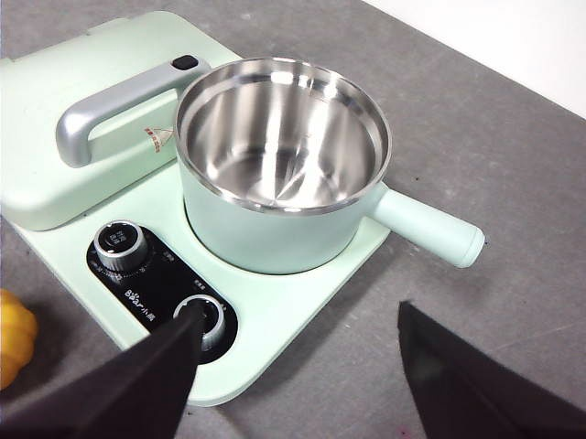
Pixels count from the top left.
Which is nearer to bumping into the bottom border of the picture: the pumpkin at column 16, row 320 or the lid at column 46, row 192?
The pumpkin.
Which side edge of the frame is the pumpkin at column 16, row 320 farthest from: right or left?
Right.
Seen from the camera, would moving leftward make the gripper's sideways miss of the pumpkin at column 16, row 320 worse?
No.
